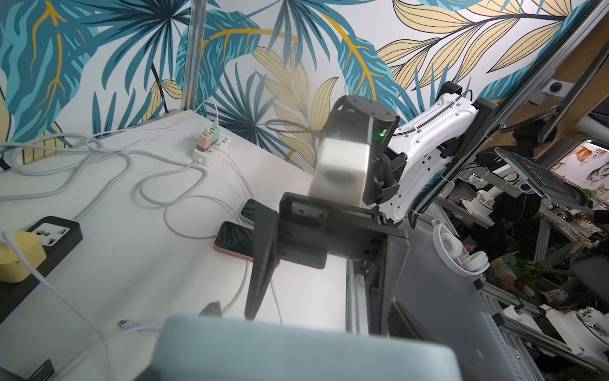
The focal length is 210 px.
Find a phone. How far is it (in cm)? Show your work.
Pixel: (233, 242)
Edges: (232, 255), (241, 226)
Span in pixels = sqrt((241 - 232)**2 + (255 - 226)**2) = 30 px
Actual span ~ 6.9 cm
Depth = focal length * actual span / span in pixels = 210 * 6.9 / 30 = 48.3 cm
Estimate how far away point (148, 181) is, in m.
0.51
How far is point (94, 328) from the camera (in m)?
0.29
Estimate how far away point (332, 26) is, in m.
0.67
